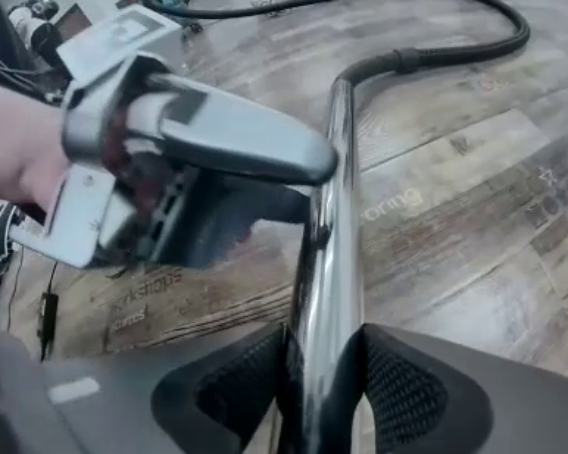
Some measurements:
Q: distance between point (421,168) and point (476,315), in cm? Around 18.5 centimeters.
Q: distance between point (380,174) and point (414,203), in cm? Around 6.0 centimeters.
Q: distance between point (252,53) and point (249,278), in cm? Around 69.6 centimeters.
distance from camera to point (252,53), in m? Around 0.606 meters.
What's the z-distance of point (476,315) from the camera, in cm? Around 16.1 centimeters.
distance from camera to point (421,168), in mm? Around 245 millimeters.
